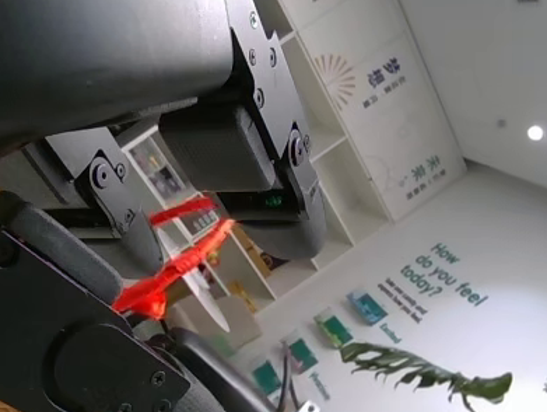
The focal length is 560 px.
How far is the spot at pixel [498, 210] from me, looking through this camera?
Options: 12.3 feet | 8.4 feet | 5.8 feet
12.3 feet
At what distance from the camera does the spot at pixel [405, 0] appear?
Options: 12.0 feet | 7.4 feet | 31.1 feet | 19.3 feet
12.0 feet
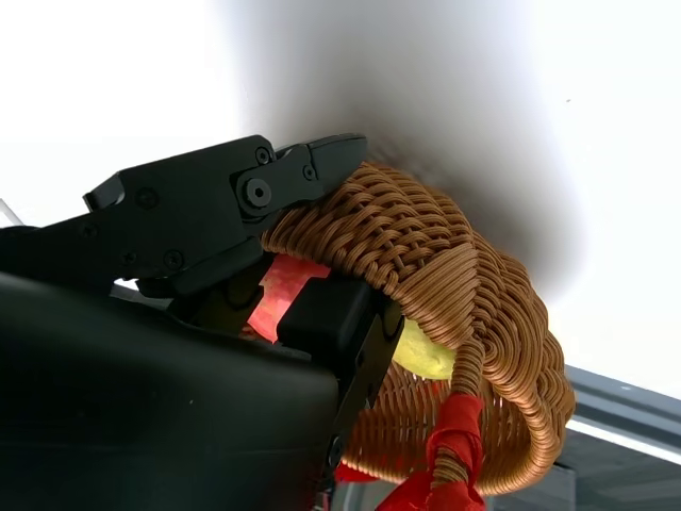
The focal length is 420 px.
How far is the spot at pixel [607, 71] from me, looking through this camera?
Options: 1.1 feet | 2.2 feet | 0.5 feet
0.5 feet
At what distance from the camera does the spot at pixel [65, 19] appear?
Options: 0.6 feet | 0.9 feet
0.6 feet
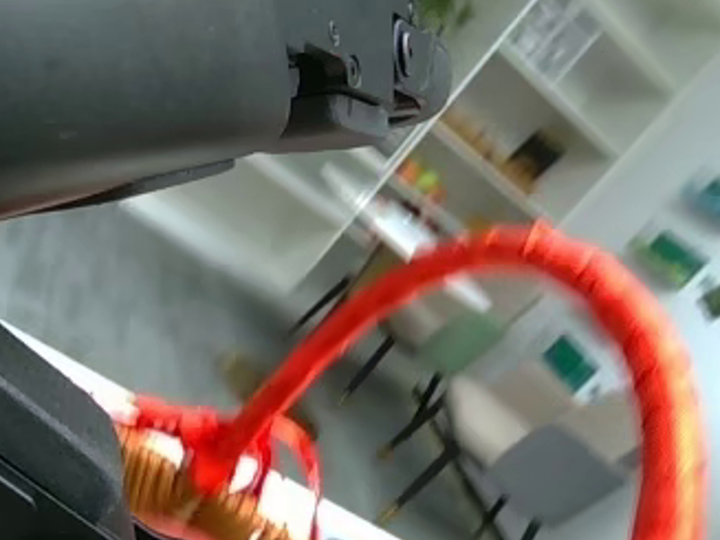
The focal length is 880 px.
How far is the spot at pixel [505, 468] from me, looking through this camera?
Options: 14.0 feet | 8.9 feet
8.9 feet
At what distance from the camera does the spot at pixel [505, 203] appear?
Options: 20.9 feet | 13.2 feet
13.2 feet
